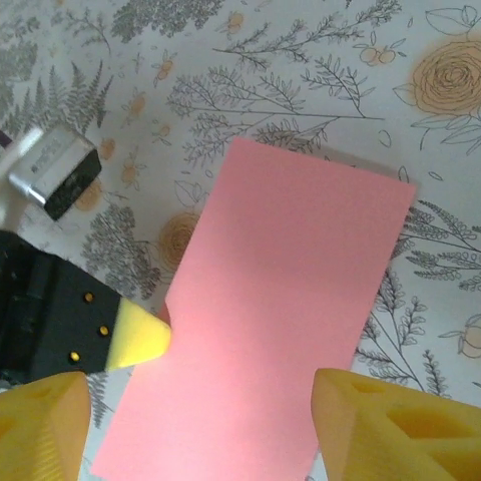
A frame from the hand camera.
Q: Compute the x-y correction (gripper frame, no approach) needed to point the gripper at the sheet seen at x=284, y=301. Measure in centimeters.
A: It's 5 cm right and 4 cm down in the gripper's frame.
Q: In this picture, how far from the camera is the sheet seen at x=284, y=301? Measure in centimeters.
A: Its depth is about 21 cm.
